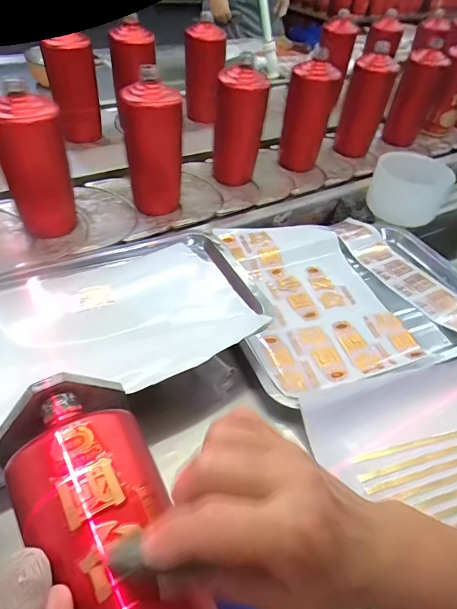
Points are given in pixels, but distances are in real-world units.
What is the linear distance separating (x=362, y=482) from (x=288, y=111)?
61.9 cm

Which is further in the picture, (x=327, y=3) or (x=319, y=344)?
(x=327, y=3)

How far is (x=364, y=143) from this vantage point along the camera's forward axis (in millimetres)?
816

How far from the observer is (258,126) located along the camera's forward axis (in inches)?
25.11

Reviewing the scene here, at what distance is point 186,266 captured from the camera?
498 millimetres

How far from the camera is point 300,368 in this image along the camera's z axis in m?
0.456

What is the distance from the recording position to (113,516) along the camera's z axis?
21.6cm

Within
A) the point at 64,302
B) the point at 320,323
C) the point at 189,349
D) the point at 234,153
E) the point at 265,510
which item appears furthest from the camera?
the point at 234,153

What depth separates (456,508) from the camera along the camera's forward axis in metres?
0.363

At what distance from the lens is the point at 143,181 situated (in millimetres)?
587

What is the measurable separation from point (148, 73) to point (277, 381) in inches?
16.89

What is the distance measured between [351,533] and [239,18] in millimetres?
1679

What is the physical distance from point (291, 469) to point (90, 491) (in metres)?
0.112

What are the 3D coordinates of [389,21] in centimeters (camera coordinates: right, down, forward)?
(36.6, -64.5, 91.7)

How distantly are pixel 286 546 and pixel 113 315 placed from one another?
0.318 metres

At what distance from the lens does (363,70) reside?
729mm

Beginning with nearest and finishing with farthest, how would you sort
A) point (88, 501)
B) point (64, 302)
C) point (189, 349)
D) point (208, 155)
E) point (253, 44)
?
1. point (88, 501)
2. point (189, 349)
3. point (64, 302)
4. point (208, 155)
5. point (253, 44)

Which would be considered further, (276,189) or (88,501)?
(276,189)

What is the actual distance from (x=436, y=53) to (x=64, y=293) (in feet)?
2.688

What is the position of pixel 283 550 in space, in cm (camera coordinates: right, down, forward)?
(2.3, 10.1, 16.6)

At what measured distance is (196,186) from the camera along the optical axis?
0.695 m

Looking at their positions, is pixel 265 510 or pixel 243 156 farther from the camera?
pixel 243 156

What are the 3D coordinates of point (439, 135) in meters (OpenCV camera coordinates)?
(0.486, -0.389, 0.926)
